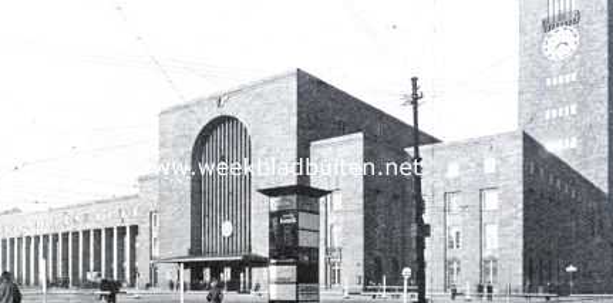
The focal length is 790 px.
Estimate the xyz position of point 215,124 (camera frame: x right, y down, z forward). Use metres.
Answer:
(-7.68, -2.28, 66.66)

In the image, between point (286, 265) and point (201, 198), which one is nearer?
point (286, 265)

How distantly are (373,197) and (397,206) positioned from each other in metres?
4.13

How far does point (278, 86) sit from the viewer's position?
60903mm

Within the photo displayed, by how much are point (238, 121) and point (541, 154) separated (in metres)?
23.8

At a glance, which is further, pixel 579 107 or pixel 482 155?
pixel 579 107

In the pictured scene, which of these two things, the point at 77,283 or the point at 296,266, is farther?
the point at 77,283

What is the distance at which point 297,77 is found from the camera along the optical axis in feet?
195

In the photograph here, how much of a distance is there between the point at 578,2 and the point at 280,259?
5900cm

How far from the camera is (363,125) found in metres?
68.6

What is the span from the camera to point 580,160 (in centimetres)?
6939

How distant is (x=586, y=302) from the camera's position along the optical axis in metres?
44.2

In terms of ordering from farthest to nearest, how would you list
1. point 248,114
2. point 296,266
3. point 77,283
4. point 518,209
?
1. point 77,283
2. point 248,114
3. point 518,209
4. point 296,266

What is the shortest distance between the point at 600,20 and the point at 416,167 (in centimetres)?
5391

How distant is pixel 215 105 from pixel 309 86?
361 inches

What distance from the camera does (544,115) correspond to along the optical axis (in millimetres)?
71308

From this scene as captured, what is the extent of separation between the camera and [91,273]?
76.5 m

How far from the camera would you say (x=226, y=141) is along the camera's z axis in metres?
65.5

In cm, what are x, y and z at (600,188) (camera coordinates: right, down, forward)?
(2534, 319, 6919)

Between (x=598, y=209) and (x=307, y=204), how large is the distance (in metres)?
57.0

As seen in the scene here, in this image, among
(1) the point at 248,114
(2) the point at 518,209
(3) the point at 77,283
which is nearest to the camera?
(2) the point at 518,209

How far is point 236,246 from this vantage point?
2493 inches

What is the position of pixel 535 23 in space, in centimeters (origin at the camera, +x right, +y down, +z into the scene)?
(2068, -1157, 7243)
